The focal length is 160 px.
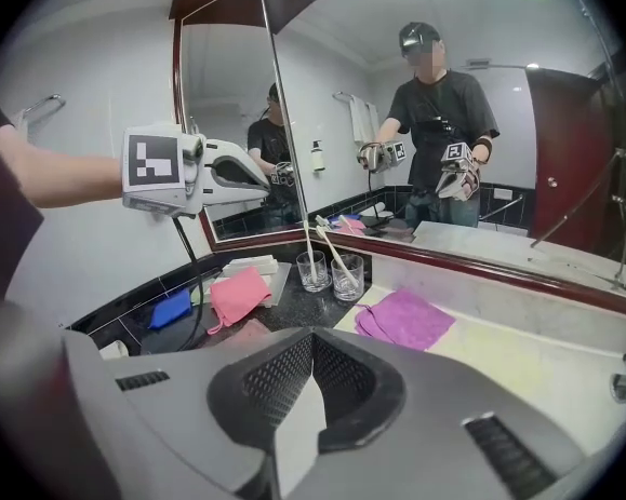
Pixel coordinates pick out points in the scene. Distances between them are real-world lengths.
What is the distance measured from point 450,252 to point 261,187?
14.01 inches

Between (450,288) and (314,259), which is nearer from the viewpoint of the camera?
(450,288)

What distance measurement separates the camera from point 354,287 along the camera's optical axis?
0.374 m

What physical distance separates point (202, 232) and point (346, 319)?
58.7 cm

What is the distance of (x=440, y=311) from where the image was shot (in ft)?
0.896

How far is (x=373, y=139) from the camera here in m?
1.145

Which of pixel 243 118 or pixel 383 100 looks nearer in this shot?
pixel 383 100

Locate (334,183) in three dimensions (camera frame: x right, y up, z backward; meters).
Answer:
(0.143, 0.441, -1.020)

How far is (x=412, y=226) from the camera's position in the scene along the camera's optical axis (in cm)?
73.9

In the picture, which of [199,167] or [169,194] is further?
[199,167]

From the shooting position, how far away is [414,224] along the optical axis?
2.511 feet

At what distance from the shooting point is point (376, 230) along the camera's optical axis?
29.43 inches

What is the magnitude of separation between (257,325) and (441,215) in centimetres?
95.3

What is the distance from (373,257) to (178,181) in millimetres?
389

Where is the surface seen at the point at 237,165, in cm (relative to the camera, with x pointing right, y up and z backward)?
(-11.1, 12.3, -21.0)

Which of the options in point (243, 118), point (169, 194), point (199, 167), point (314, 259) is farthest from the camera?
point (243, 118)

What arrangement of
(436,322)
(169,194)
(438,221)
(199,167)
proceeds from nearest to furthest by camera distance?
(169,194)
(199,167)
(436,322)
(438,221)

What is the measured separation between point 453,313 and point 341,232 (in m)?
0.331

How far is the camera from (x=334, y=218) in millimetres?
1091

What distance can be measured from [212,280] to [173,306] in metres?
0.181

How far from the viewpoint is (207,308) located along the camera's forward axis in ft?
1.422

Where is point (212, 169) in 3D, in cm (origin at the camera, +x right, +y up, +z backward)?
(-13.2, 10.6, -18.0)

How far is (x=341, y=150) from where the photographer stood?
3.286 ft
